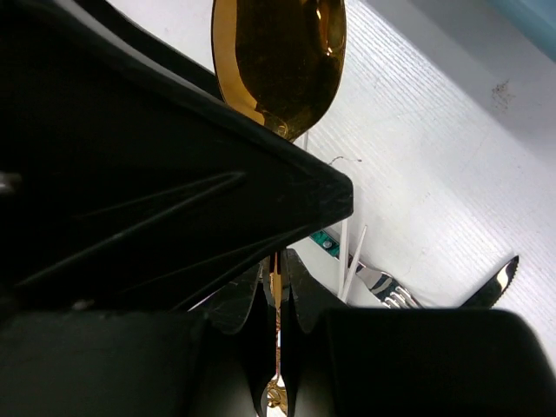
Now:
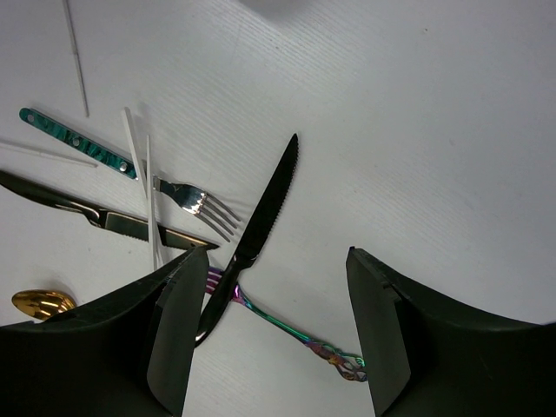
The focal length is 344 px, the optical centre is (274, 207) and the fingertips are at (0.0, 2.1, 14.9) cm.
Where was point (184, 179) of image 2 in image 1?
[381, 266]
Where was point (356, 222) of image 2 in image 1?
out of view
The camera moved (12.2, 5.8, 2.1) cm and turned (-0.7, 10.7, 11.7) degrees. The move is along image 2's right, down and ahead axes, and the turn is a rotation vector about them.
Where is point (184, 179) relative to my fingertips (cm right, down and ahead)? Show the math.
Match in image 1: (381, 266)
Lens distortion: small
Corrected for the turn = (381, 266) rotated by (0.7, -10.7, -11.7) degrees = (323, 244)
Shift in x = 323 - 184 = 139 px
Pixels from centre = 323 - 274 = 49 px
Depth = (focal length * move right - pixels from centre * move ahead) / shift = (344 * 12.2 - 49 * 2.1) / 139 = (4196.8 - 102.9) / 139 = 4093.9 / 139 = 29.5 cm
Right of the camera = (x - centre x) * depth / focal length = (184 - 274) * 29.5 / 344 = -7.7 cm
Down from the camera = (y - centre y) * depth / focal length = (179 - 207) * 29.5 / 344 = -2.4 cm
Offset = (right, down, depth) - fingertips = (-7.7, -2.4, 29.5) - (0.0, 2.1, 14.9) = (-7.7, -4.5, 14.6) cm
Between the fingers? no
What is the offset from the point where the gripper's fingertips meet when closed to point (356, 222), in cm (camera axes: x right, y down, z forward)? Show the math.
Match in image 1: out of view, so can't triangulate
Depth by eye ≈ 28.2 cm
Right of the camera = (x - centre x) * depth / focal length = (356 - 274) * 28.2 / 344 = 6.7 cm
Down from the camera = (y - centre y) * depth / focal length = (222 - 207) * 28.2 / 344 = 1.2 cm
Offset = (right, down, depth) - fingertips = (6.7, 1.2, 28.2) - (0.0, 2.1, 14.9) = (6.7, -0.9, 13.3) cm
Between the fingers? no
